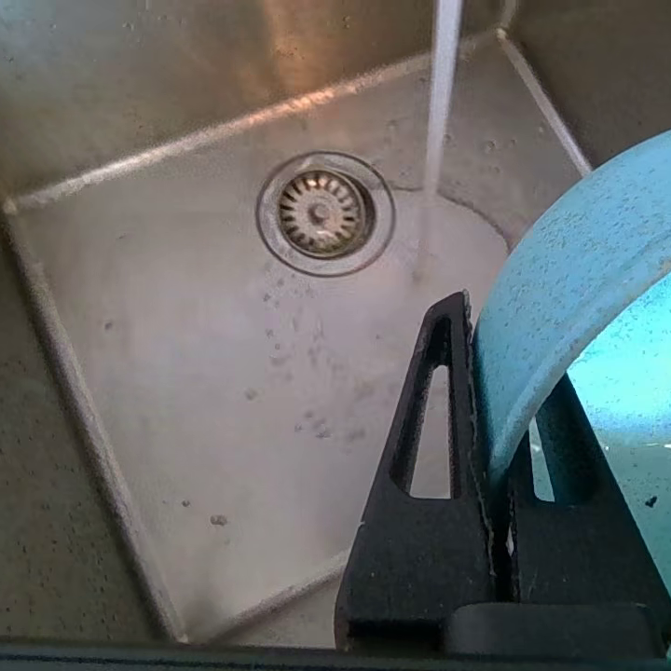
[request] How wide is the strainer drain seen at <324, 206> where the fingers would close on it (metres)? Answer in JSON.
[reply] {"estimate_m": 0.116}
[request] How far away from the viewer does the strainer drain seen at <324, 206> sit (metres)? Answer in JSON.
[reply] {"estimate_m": 0.526}
